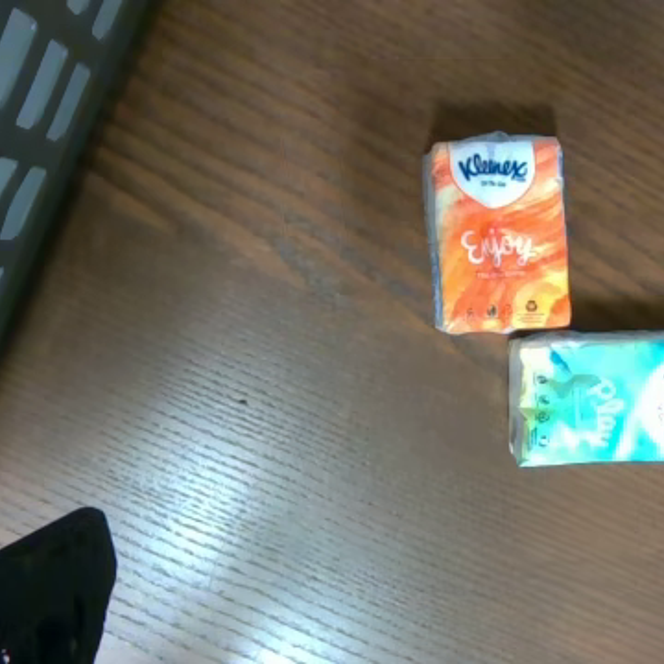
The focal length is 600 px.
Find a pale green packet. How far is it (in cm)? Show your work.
Location: (602, 386)
Opposite edges: (603, 334), (603, 462)
Span in pixels = 462 - 334 = 128 px
Actual span ≈ 5.1 cm
Depth = focal length * actual span / span in pixels = 600 * 5.1 / 128 = 23.9 cm
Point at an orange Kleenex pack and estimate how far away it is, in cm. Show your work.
Location: (495, 172)
Opposite edges: (491, 135), (503, 332)
Span in pixels = sqrt((503 - 491)^2 + (332 - 135)^2) = 197 px
Actual span ≈ 7.6 cm
Depth = focal length * actual span / span in pixels = 600 * 7.6 / 197 = 23.1 cm
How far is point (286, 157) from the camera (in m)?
0.25
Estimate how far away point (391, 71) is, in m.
0.25
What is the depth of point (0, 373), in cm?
24.8
